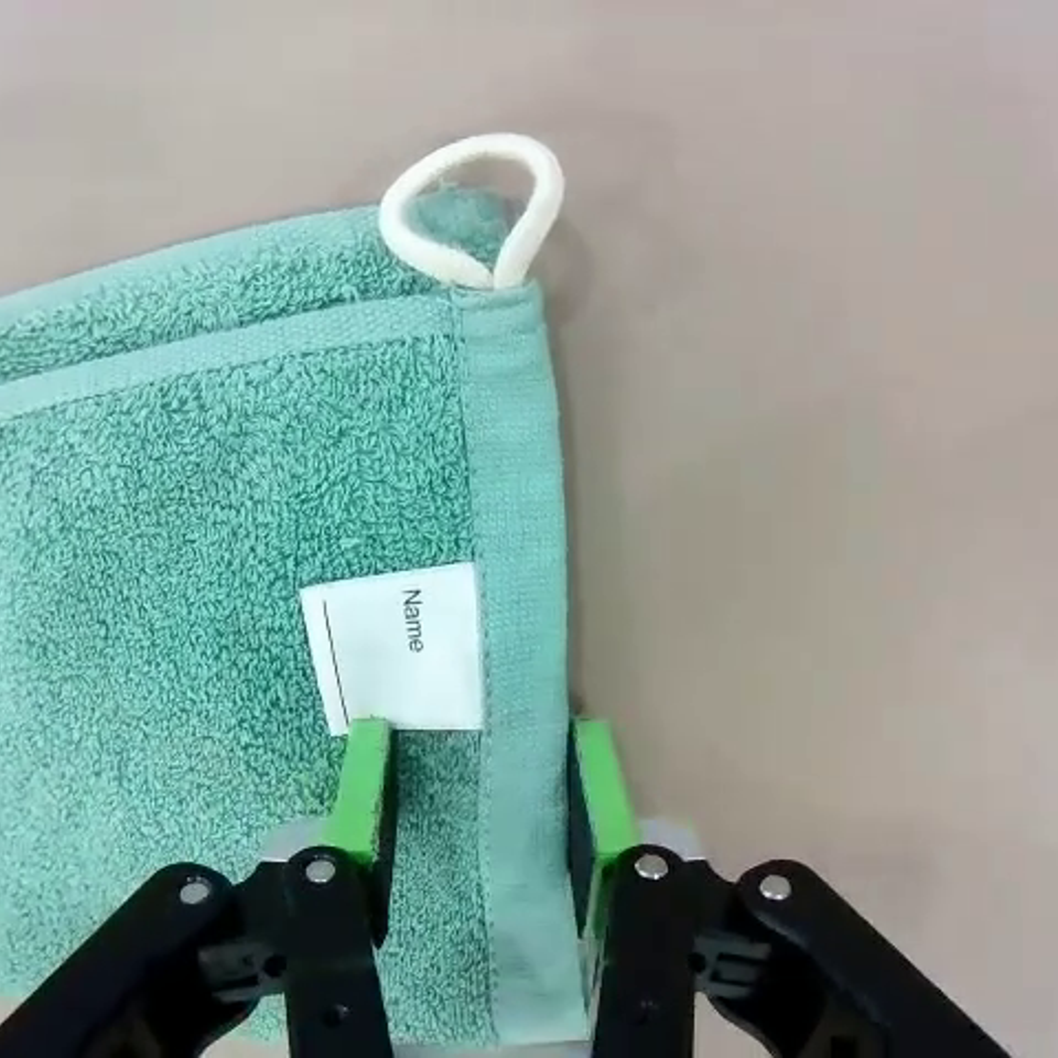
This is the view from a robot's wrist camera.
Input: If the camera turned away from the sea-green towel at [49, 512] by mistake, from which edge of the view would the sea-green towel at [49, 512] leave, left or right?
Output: left
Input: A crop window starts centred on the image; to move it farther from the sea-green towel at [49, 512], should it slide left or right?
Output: right
